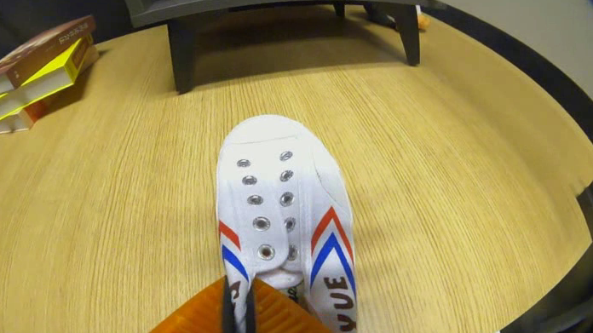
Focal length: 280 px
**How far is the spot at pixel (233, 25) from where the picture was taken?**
479 millimeters.

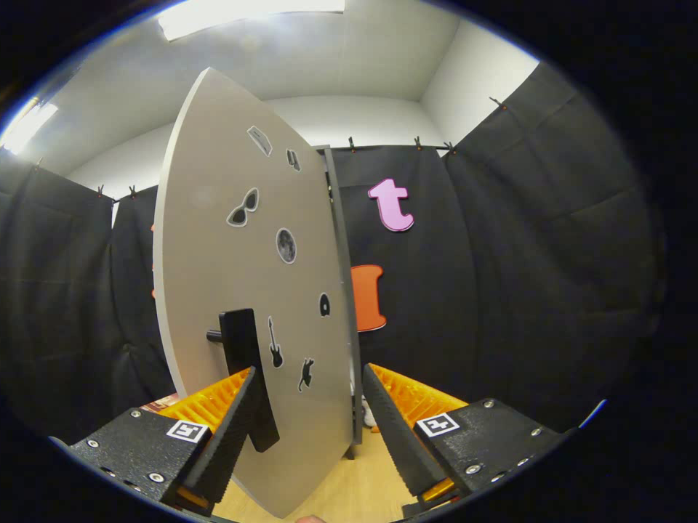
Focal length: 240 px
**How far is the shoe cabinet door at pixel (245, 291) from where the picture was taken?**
201 millimeters.

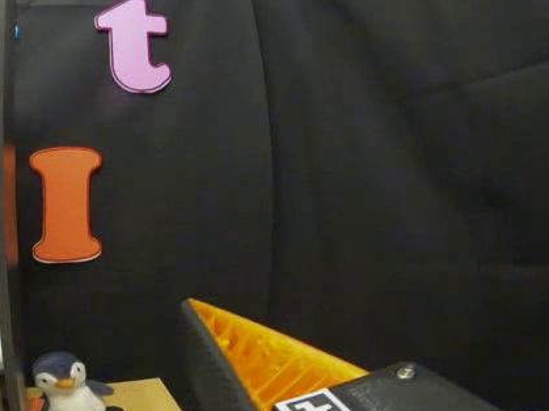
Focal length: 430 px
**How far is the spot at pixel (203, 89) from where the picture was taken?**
1077 millimeters.

